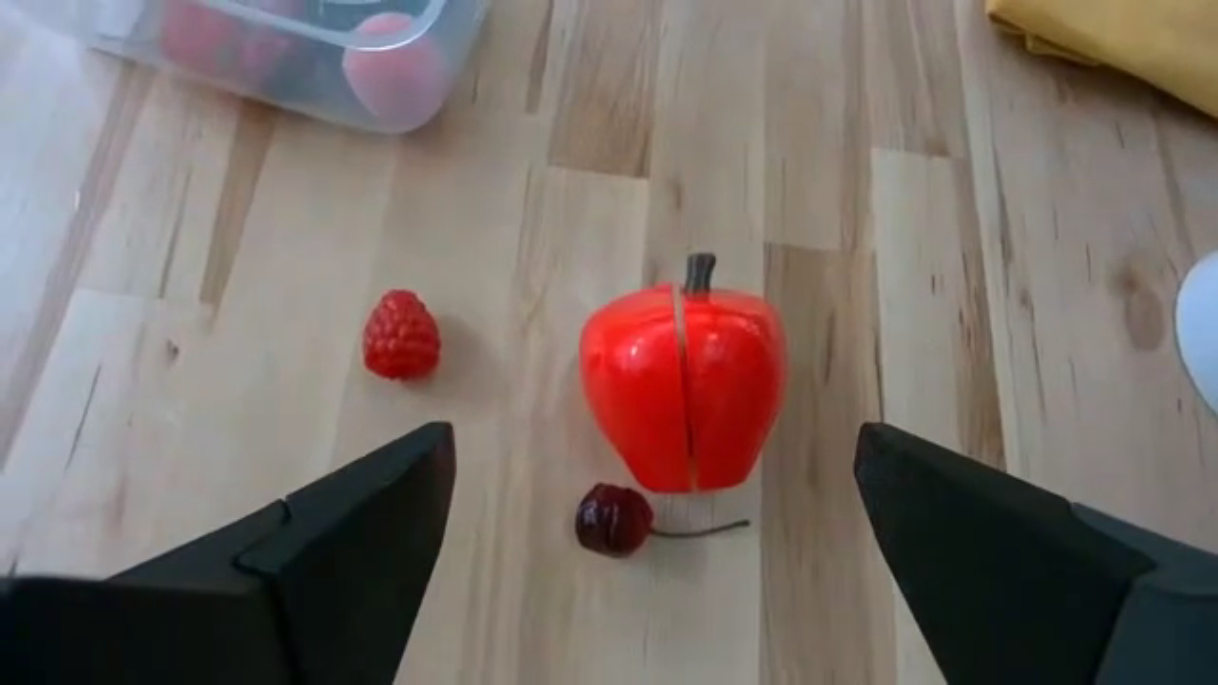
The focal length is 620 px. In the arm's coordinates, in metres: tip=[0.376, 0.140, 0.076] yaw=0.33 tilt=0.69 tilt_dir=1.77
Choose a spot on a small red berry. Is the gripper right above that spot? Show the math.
Small red berry: pixel (402, 333)
Spot straight below the gripper: (624, 496)
Gap right in the image ≈ -0.065 m
Gap up in the image ≈ 0.045 m
Image right, in the arm's axes = (cos(yaw), sin(yaw)) = (cos(0.33), sin(0.33)) = (0.946, 0.324)
Image up, in the arm's axes = (-sin(yaw), cos(yaw)) = (-0.324, 0.946)
Move = gap right × image right + gap up × image up = -0.065 × (0.946, 0.324) + 0.045 × (-0.324, 0.946) = (-0.076, 0.022) m
New position = tip + move = (0.376, 0.140) + (-0.076, 0.022) = (0.300, 0.162) m
Distance to move = √((-0.076)² + 0.022²) = 0.079 m
Lined up (within 0.02 m)? 0.079 ≥ 0.02, so no
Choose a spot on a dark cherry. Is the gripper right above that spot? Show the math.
Dark cherry: pixel (613, 518)
Spot straight below the gripper: (624, 496)
Gap right in the image ≈ -0.003 m
Gap up in the image ≈ -0.005 m
Image right, in the arm's axes = (cos(yaw), sin(yaw)) = (cos(0.33), sin(0.33)) = (0.946, 0.324)
Image up, in the arm's axes = (-sin(yaw), cos(yaw)) = (-0.324, 0.946)
Move = gap right × image right + gap up × image up = -0.003 × (0.946, 0.324) + (-0.005) × (-0.324, 0.946) = (-0.001, -0.006) m
New position = tip + move = (0.376, 0.140) + (-0.001, -0.006) = (0.375, 0.134) m
Distance to move = √((-0.001)² + (-0.006)²) = 0.006 m
Lined up (within 0.02 m)? 0.006 < 0.02, so yes
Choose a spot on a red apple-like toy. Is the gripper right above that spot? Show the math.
Red apple-like toy: pixel (680, 389)
Spot straight below the gripper: (624, 496)
Gap right in the image ≈ 0.011 m
Gap up in the image ≈ 0.024 m
Image right, in the arm's axes = (cos(yaw), sin(yaw)) = (cos(0.33), sin(0.33)) = (0.946, 0.324)
Image up, in the arm's axes = (-sin(yaw), cos(yaw)) = (-0.324, 0.946)
Move = gap right × image right + gap up × image up = 0.011 × (0.946, 0.324) + 0.024 × (-0.324, 0.946) = (0.003, 0.026) m
New position = tip + move = (0.376, 0.140) + (0.003, 0.026) = (0.379, 0.166) m
Distance to move = √(0.003² + 0.026²) = 0.026 m
Lined up (within 0.02 m)? 0.026 ≥ 0.02, so no
